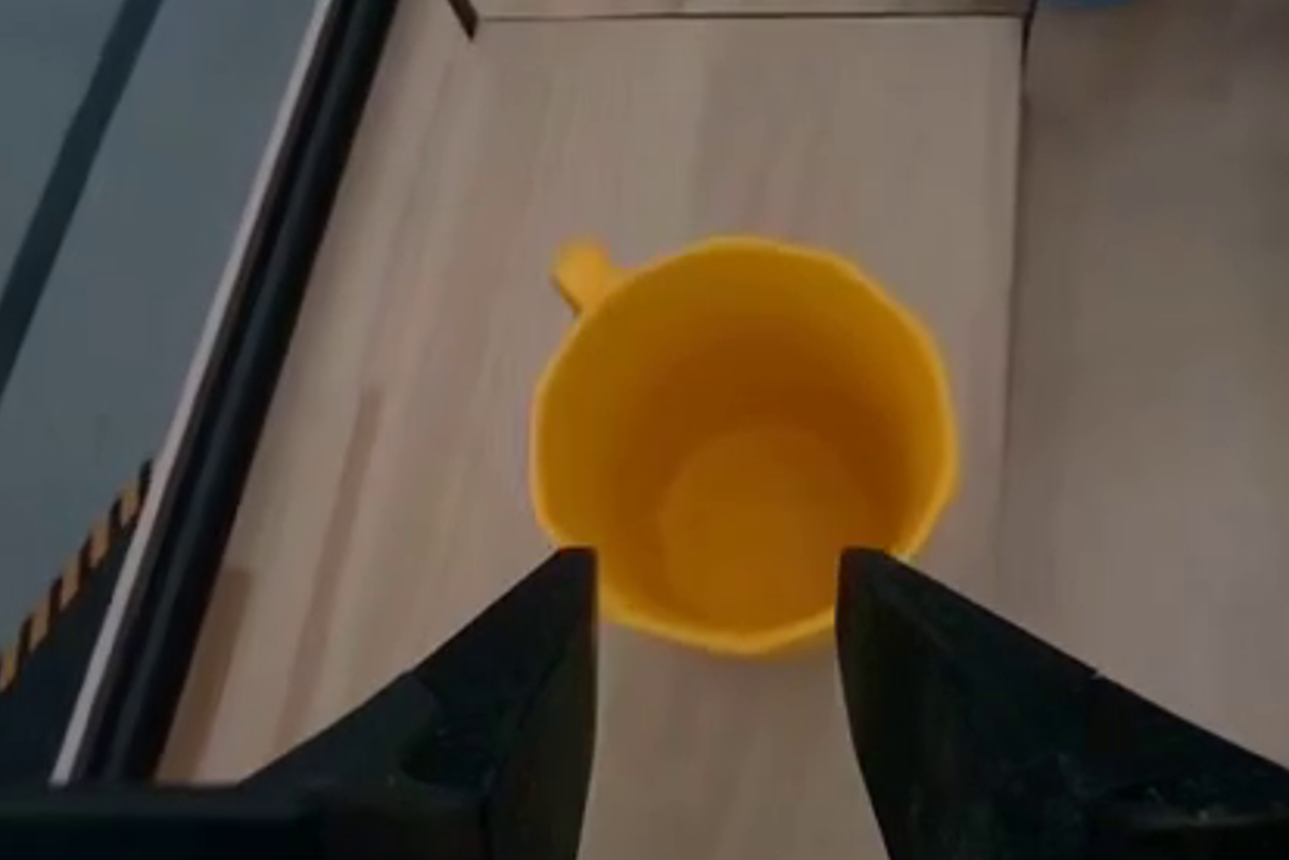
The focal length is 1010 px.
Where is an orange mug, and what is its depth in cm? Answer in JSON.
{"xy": [742, 444], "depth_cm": 28.9}
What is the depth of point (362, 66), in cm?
41.9
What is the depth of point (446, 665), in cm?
7.7
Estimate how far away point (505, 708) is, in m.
0.069
